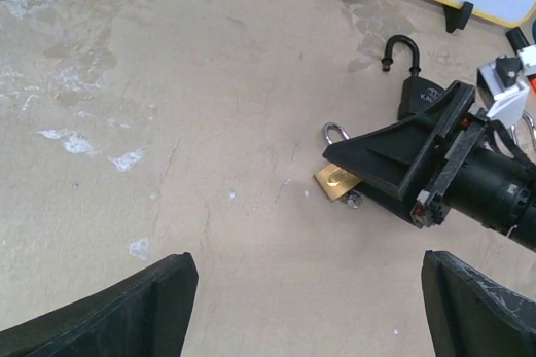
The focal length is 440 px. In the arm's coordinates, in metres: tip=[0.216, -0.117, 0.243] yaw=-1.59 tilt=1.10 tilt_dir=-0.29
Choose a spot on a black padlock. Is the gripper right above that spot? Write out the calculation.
Black padlock: pixel (420, 95)
Going straight down, the gripper lands at: (184, 270)
Offset right in the picture ≈ 0.224 m
Offset up in the picture ≈ 0.186 m
Picture right, in the arm's axes = (cos(yaw), sin(yaw)) = (cos(-1.59), sin(-1.59)) = (-0.019, -1.000)
Picture up, in the arm's axes = (-sin(yaw), cos(yaw)) = (1.000, -0.019)
Move = offset right × picture right + offset up × picture up = 0.224 × (-0.019, -1.000) + 0.186 × (1.000, -0.019) = (0.182, -0.228) m
New position = tip + move = (0.216, -0.117) + (0.182, -0.228) = (0.398, -0.345) m
Length of the move = √(0.182² + (-0.228)²) = 0.292 m
Lined up (within 0.02 m)? 0.292 ≥ 0.02, so no
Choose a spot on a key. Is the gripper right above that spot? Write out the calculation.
Key: pixel (355, 201)
Going straight down, the gripper lands at: (184, 270)
Offset right in the picture ≈ 0.159 m
Offset up in the picture ≈ 0.070 m
Picture right, in the arm's axes = (cos(yaw), sin(yaw)) = (cos(-1.59), sin(-1.59)) = (-0.019, -1.000)
Picture up, in the arm's axes = (-sin(yaw), cos(yaw)) = (1.000, -0.019)
Move = offset right × picture right + offset up × picture up = 0.159 × (-0.019, -1.000) + 0.070 × (1.000, -0.019) = (0.067, -0.160) m
New position = tip + move = (0.216, -0.117) + (0.067, -0.160) = (0.283, -0.277) m
Length of the move = √(0.067² + (-0.160)²) = 0.173 m
Lined up (within 0.02 m)? 0.173 ≥ 0.02, so no
